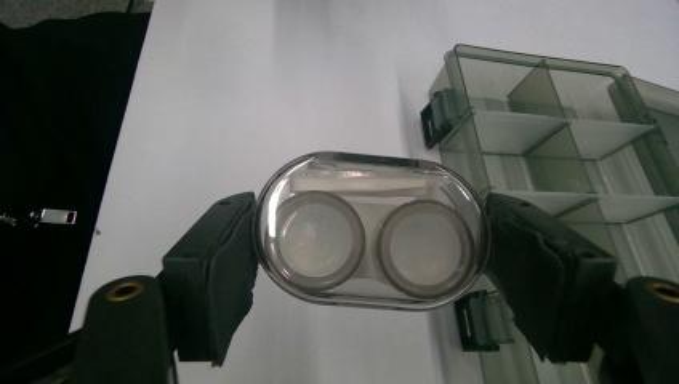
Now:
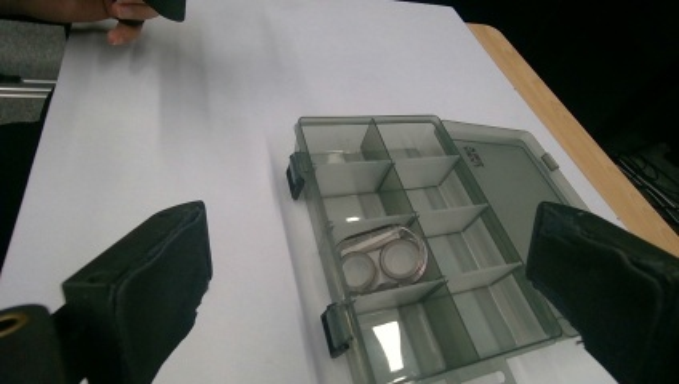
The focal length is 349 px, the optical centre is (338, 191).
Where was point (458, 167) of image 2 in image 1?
[645, 141]
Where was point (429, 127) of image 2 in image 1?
[608, 82]
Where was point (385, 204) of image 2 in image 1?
[532, 172]
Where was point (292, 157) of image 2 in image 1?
[438, 95]
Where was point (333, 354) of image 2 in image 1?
[468, 348]
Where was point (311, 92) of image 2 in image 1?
[450, 16]
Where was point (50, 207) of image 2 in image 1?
[156, 112]
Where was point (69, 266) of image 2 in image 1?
[175, 185]
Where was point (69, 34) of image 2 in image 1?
out of view
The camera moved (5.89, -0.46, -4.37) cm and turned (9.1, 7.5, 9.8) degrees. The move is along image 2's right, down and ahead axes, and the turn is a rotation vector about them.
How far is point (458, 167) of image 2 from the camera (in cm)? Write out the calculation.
In image 1: (645, 141)
Lens distortion: small
Corrected for the turn = (645, 141) rotated by (-9.1, -7.5, -9.8) degrees = (561, 157)
Disparity in x = 561 - 458 = 103 px
Pixels from centre = 561 - 338 = 223 px
Depth = (focal length * move right - pixels from centre * move ahead) / disparity = (349 * 5.89 - 223 * (-4.37)) / 103 = (2055.61 - (-974.51)) / 103 = 3030.12 / 103 = 29.4 cm
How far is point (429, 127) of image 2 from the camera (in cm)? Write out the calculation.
In image 1: (608, 82)
Lens distortion: small
Corrected for the turn = (608, 82) rotated by (-9.1, -7.5, -9.8) degrees = (518, 111)
Disparity in x = 518 - 429 = 89 px
Pixels from centre = 518 - 338 = 180 px
Depth = (focal length * move right - pixels from centre * move ahead) / disparity = (349 * 5.89 - 180 * (-4.37)) / 89 = (2055.61 - (-786.6)) / 89 = 2842.21 / 89 = 31.9 cm
